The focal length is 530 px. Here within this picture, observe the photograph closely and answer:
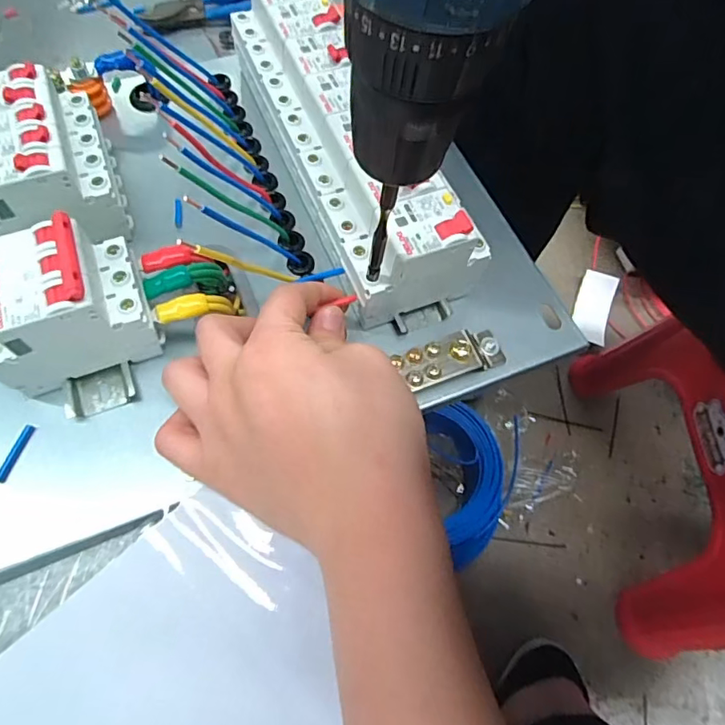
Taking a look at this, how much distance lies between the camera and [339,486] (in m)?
0.20

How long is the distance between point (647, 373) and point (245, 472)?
0.59 metres

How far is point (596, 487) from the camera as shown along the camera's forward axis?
2.477ft

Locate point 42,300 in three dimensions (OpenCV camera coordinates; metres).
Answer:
(-0.145, -0.028, 0.232)

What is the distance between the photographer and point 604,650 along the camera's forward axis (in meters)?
0.68

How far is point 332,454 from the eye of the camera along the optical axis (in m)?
0.20

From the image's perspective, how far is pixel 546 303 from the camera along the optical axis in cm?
33.9

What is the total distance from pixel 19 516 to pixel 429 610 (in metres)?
0.21

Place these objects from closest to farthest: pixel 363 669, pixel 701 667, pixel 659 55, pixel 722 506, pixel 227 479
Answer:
pixel 363 669 → pixel 227 479 → pixel 659 55 → pixel 722 506 → pixel 701 667

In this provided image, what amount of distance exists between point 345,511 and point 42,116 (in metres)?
0.27

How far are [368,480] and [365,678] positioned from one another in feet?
0.20

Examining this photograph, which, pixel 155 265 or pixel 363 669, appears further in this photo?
pixel 155 265

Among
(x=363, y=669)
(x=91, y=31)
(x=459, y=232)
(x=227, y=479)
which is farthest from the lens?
(x=91, y=31)

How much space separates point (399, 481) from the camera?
20.1 centimetres

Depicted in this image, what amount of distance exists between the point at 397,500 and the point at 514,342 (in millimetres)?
164

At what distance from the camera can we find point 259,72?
34.2 centimetres

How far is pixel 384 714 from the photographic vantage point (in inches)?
6.44

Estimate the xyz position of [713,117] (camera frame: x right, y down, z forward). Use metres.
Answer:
(0.218, -0.153, 0.330)

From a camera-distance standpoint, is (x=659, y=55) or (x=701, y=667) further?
(x=701, y=667)

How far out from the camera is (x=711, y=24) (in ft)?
0.97

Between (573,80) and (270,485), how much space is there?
31.3cm

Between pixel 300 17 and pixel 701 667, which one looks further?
pixel 701 667

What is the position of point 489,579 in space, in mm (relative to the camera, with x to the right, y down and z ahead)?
(155, 267, 687)
